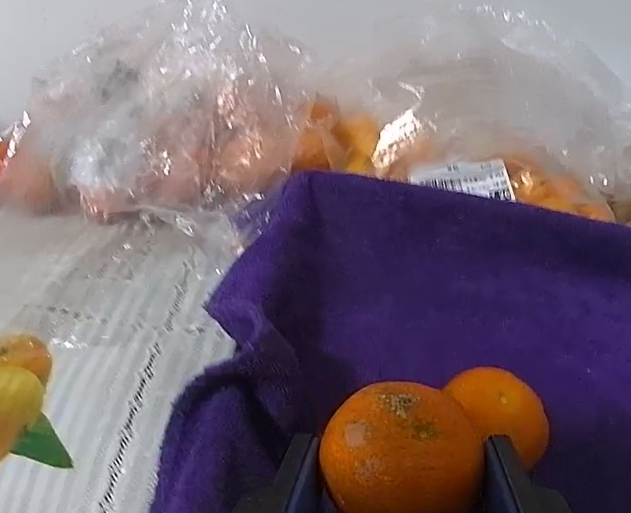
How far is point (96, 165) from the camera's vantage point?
235 mm

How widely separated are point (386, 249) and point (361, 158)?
6.3 cm

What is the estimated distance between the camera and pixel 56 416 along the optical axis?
0.515 ft

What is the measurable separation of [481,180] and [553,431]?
148mm

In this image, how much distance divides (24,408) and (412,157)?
0.224m

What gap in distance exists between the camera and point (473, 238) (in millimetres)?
226

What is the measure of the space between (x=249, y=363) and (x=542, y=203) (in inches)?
8.02

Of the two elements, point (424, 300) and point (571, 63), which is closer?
point (424, 300)

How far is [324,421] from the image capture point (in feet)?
0.515

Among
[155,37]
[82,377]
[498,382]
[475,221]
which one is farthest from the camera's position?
[155,37]

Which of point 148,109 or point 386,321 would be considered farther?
point 148,109

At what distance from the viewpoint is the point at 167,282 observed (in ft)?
0.715

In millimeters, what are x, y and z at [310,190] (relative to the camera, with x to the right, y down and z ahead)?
(-3, -31, 224)

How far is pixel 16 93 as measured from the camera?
14.36 inches

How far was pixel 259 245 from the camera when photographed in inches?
7.31

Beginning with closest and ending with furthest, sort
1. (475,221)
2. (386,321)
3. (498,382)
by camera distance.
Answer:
1. (498,382)
2. (386,321)
3. (475,221)

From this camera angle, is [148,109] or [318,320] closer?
[318,320]

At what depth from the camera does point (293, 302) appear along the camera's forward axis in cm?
17.8

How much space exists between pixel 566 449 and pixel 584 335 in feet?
0.230

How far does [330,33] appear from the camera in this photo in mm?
316

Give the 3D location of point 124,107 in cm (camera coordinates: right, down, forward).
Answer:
(-10.5, -8.2, 23.9)

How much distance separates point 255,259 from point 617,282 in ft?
0.626

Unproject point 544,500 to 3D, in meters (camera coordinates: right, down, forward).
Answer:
(0.043, 0.046, 0.075)
